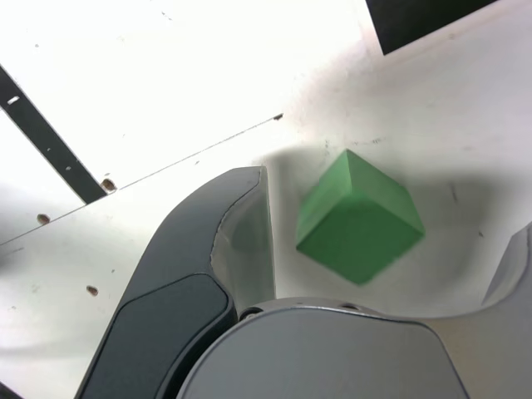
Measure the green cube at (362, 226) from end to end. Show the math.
Actual size ≈ 5.5 cm
Opposite edges: (310, 190), (402, 255)
Size in pixels = sqrt((402 - 310)^2 + (255 - 190)^2) = 113 px
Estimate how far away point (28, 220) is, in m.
0.222
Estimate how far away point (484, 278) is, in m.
0.187
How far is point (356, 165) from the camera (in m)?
0.149
